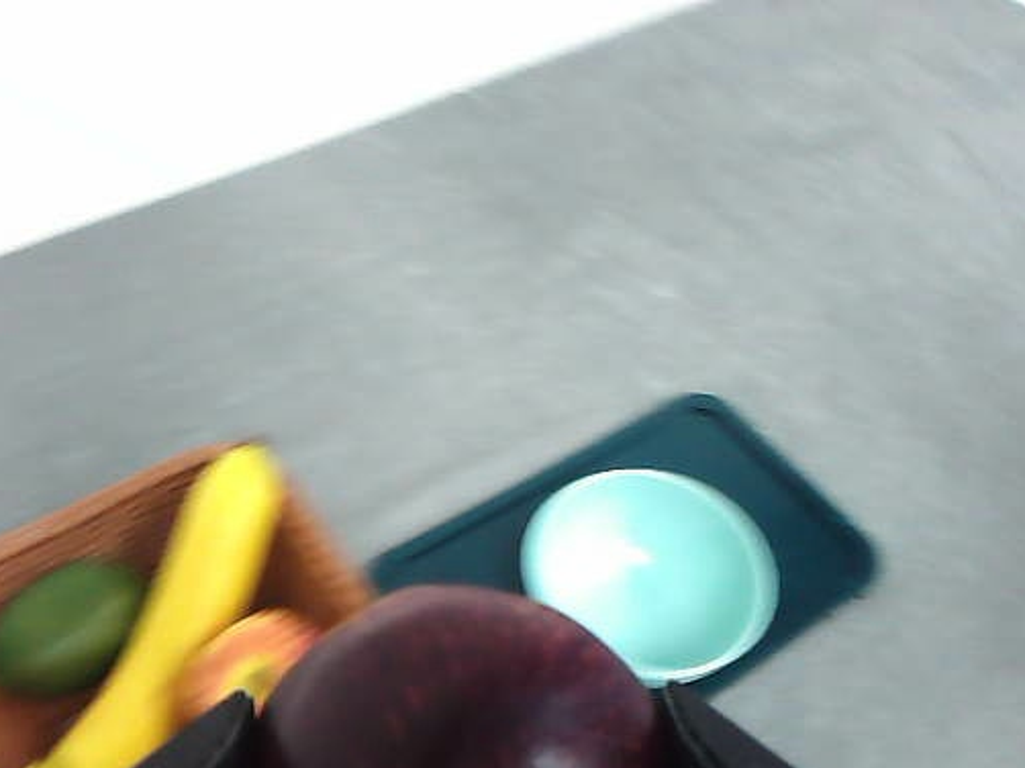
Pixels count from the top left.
Query: will need to grip the green fruit at column 64, row 626, how wide is it
Report lengths in meters.
Result: About 0.056 metres
Query: distance from the red-yellow apple at column 246, row 658 to the banana at column 190, row 591 (meters)?
Result: About 0.053 metres
Query: What is the distance between the camera and the table at column 936, row 268 (meters)?
Result: About 0.694 metres
Query: Depth-wise, which is further back, the green fruit at column 64, row 626 or the dark tray at column 821, row 540?
Result: The dark tray
